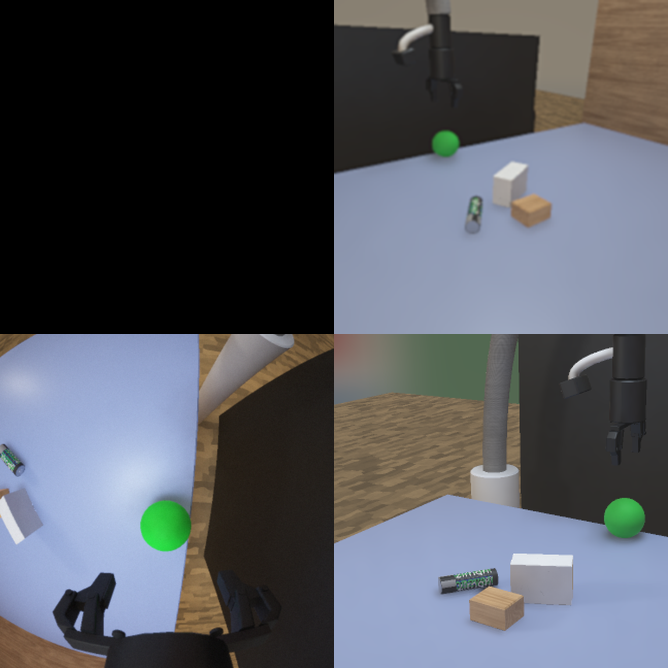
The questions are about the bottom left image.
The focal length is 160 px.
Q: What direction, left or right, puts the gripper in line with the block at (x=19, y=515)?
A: left
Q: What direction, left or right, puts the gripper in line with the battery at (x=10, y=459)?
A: left
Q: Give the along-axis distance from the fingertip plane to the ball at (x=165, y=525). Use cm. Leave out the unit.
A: 6.2
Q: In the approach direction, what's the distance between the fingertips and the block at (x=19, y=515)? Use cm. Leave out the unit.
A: 8.2
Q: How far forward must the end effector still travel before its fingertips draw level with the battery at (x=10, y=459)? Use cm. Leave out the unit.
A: 9.8
